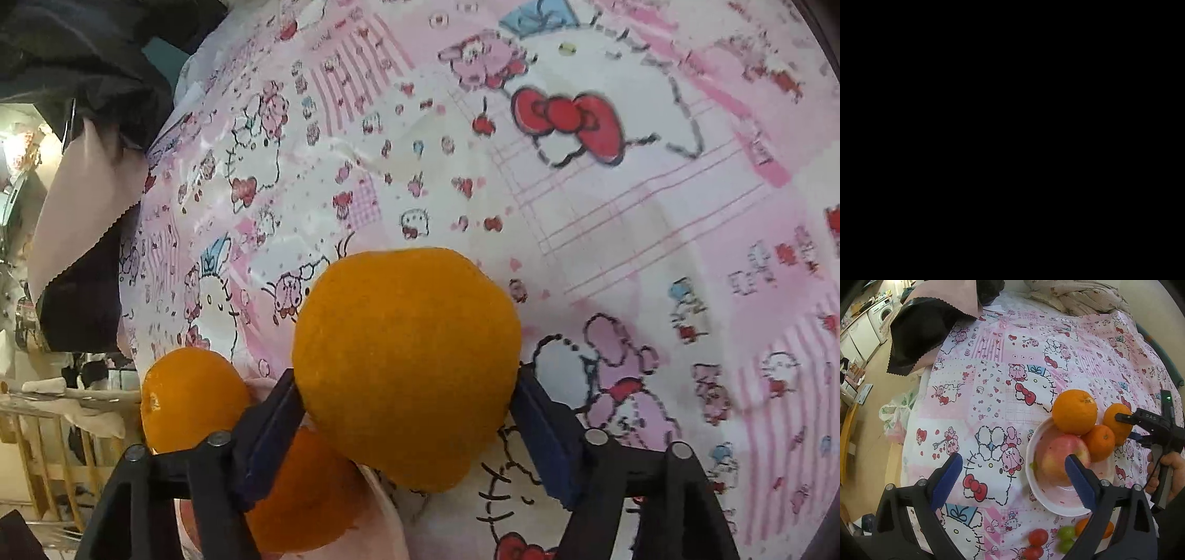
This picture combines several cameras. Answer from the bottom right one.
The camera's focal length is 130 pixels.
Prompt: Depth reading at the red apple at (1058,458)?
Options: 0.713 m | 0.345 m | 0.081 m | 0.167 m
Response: 0.167 m

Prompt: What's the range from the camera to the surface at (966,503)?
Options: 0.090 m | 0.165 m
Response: 0.165 m

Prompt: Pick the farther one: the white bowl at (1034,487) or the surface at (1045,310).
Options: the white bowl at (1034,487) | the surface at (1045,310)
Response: the surface at (1045,310)

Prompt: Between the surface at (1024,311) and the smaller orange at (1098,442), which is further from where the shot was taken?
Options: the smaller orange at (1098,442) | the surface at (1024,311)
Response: the surface at (1024,311)

